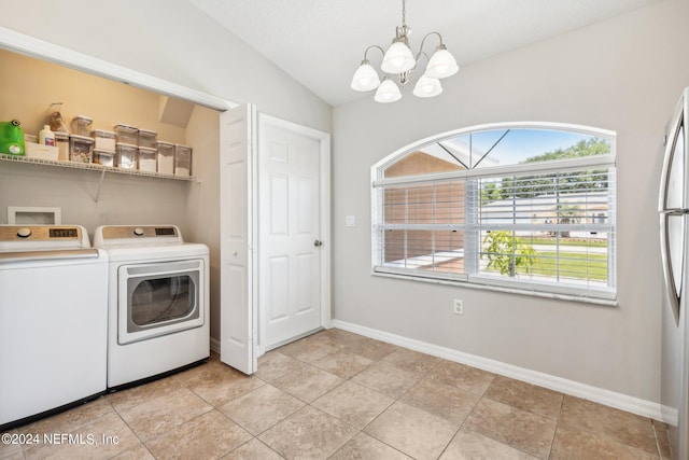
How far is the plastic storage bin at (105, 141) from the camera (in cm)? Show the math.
Edges: (104, 130), (104, 152)
Actual size: about 19.2 cm
Size in pixels = 152 - 130 = 22 px
Focal length: about 320 px
Distance = focal length * actual size / size in pixels = 320 * 19.2 / 22 = 279.3 cm
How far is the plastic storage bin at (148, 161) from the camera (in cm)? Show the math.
Edges: (147, 147), (147, 172)
Actual size: about 23.2 cm
Size in pixels = 172 - 147 = 25 px
Distance = focal length * actual size / size in pixels = 320 * 23.2 / 25 = 297.0 cm
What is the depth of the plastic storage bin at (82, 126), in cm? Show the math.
Edges: (69, 125), (92, 125)
Actual size: about 19.2 cm
Size in pixels = 92 - 69 = 23 px
Distance = focal length * actual size / size in pixels = 320 * 19.2 / 23 = 267.1 cm
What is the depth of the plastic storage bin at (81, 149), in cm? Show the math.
Edges: (81, 135), (81, 162)
Actual size: about 22.3 cm
Size in pixels = 162 - 135 = 27 px
Distance = focal length * actual size / size in pixels = 320 * 22.3 / 27 = 264.3 cm
